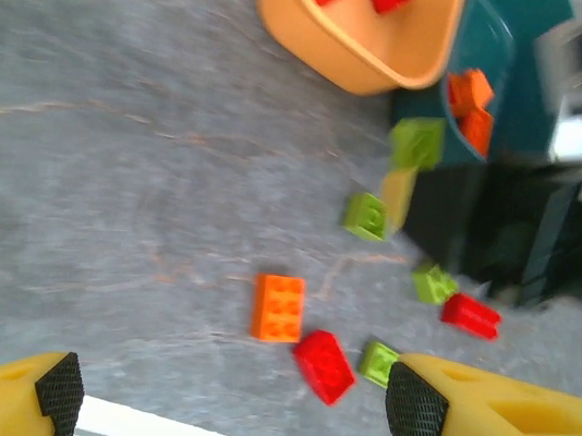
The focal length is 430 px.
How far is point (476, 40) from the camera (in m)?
0.47
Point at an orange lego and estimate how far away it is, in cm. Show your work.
Location: (276, 317)
Endpoints: (274, 342), (281, 275)
Apparent size = √((281 - 274)² + (342 - 275)²) = 67 px
True size ≈ 4.8 cm
Depth = focal length · true size / apparent size = 430 · 4.8 / 67 = 30.8 cm
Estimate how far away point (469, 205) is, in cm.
19.6
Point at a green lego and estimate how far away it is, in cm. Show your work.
Location: (366, 214)
Endpoints: (362, 238), (372, 195)
Apparent size = √((372 - 362)² + (238 - 195)²) = 44 px
True size ≈ 3.8 cm
Depth = focal length · true size / apparent size = 430 · 3.8 / 44 = 37.1 cm
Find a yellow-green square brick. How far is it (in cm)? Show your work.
Location: (434, 283)
Endpoints: (418, 267), (445, 300)
Apparent size = √((445 - 418)² + (300 - 267)²) = 43 px
True size ≈ 3.9 cm
Depth = focal length · true size / apparent size = 430 · 3.9 / 43 = 39.0 cm
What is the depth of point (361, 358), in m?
0.38
